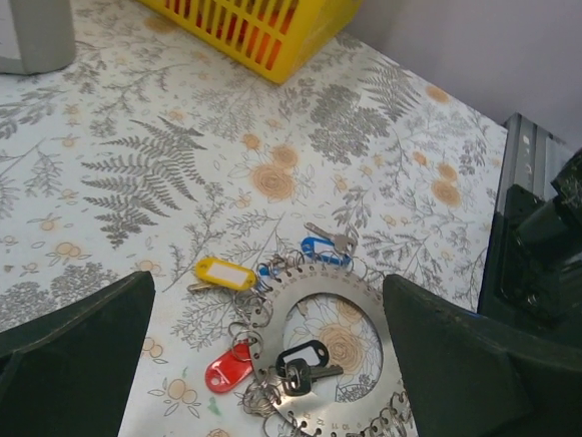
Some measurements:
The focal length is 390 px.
Query: If the hand keeps moving straight where it points, how far until the fingertips are level with the dark-headed silver key near column 302, row 375 in meters?
Result: To be level with the dark-headed silver key near column 302, row 375, the gripper must still advance 0.020 meters.
Query: how much further does the gripper need to advance to be level with the basket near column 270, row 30
Measure in meters.
Result: For the fingertips to be even with the basket, the arm must advance 0.358 meters.
Query: You're trying to reach the dark-headed silver key near column 302, row 375. Move left or right?
Result: Relative to the end effector, the dark-headed silver key near column 302, row 375 falls on the right.
